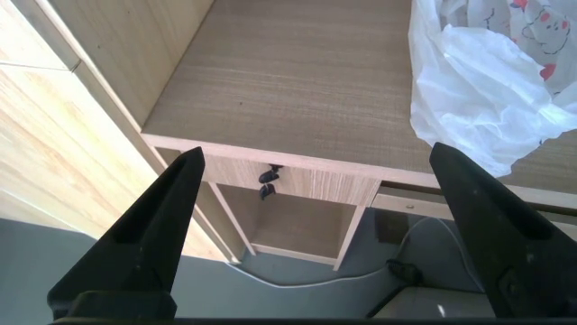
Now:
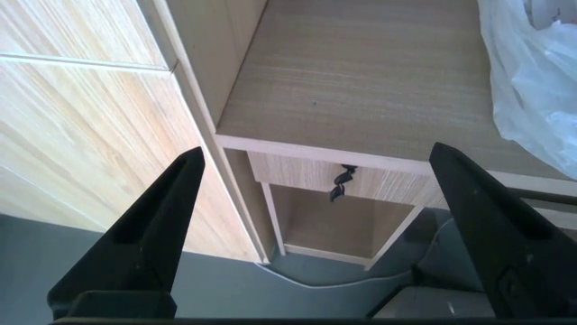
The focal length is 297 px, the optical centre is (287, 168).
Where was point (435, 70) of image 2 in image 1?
[365, 71]
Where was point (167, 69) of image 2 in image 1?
[66, 68]
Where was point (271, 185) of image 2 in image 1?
[218, 185]
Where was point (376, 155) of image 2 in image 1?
[291, 154]
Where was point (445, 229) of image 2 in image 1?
[417, 230]
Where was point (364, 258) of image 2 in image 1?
[330, 258]
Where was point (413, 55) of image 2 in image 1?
[346, 56]
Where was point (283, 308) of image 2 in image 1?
[251, 307]
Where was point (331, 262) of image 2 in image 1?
[300, 262]
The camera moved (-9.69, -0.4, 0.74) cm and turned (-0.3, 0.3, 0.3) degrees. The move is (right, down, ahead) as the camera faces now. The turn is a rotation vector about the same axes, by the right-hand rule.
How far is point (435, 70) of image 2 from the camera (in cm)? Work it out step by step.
Match in image 1: (365, 71)
Lens distortion: small
With the camera's turn undone = (365, 71) rotated by (0.3, -0.3, -0.3) degrees = (363, 69)
Shift in x = 363 - 435 = -72 px
Pixels from centre = 363 - 287 = 76 px
Depth = (focal length * move right - pixels from centre * move ahead) / shift = (297 * (-9.69) - 76 * 0.74) / (-72) = (-2877.93 - 56.24) / (-72) = -2934.17 / (-72) = 40.8 cm
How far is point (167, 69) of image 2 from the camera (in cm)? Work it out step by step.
Match in image 1: (66, 68)
Lens distortion: small
With the camera's turn undone = (66, 68) rotated by (0.3, -0.3, -0.3) degrees = (63, 67)
Shift in x = 63 - 167 = -104 px
Pixels from centre = 63 - 287 = -224 px
Depth = (focal length * move right - pixels from centre * move ahead) / shift = (297 * (-9.69) - (-224) * 0.74) / (-104) = (-2877.93 - (-165.76)) / (-104) = -2712.17 / (-104) = 26.1 cm
